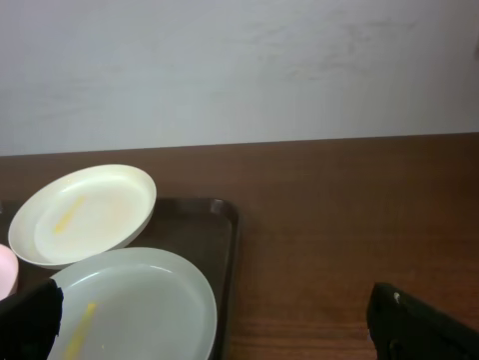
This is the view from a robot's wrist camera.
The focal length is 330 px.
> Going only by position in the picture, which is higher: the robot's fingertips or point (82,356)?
the robot's fingertips
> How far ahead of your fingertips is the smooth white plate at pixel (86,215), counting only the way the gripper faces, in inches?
12.0 inches
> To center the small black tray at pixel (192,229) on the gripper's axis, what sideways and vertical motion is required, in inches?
left: 1.1 inches, then down: 6.1 inches
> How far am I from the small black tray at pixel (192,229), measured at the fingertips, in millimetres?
311 millimetres
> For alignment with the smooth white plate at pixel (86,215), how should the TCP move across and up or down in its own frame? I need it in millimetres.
left: 173 millimetres, then down: 156 millimetres
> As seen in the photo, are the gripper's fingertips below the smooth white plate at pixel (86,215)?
yes
